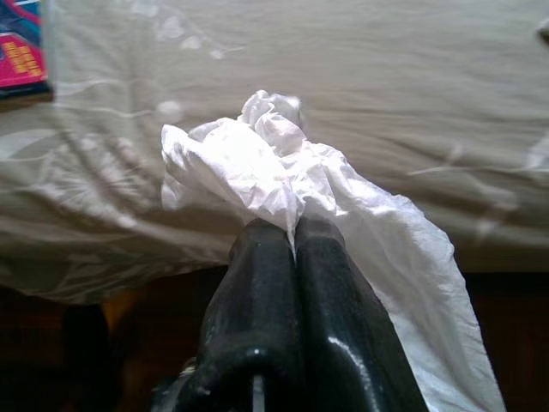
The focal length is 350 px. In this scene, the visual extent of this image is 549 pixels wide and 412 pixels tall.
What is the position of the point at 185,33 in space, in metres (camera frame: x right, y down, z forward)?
(-0.072, -0.139, 0.277)

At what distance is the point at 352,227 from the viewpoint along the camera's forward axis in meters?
0.10

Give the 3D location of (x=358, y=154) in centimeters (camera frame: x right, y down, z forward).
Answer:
(6.8, -4.0, 27.8)

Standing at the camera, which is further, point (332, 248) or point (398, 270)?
point (398, 270)

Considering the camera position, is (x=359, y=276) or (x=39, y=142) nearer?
(x=359, y=276)

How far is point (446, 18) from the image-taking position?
0.29 metres

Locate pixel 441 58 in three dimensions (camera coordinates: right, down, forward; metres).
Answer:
(0.139, -0.122, 0.283)

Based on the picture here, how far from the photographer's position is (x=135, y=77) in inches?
10.66

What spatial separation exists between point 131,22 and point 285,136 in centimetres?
23.8

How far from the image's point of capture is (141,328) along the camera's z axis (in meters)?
0.82

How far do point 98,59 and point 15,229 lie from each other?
0.16 meters

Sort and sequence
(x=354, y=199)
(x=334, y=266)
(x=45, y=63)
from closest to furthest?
(x=334, y=266) < (x=354, y=199) < (x=45, y=63)

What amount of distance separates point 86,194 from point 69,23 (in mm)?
135

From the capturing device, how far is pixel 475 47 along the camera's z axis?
285 mm

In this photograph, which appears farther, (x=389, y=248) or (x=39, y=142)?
(x=39, y=142)

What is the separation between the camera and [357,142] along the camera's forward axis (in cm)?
27.7

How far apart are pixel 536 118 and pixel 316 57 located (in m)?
0.19

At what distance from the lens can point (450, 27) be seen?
0.29 m

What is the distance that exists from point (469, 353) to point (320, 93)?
0.727 feet

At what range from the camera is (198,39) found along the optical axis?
10.93 inches

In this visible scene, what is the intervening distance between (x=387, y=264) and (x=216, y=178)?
59mm

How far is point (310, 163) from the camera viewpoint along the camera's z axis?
0.345 feet

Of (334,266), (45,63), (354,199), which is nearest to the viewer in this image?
(334,266)
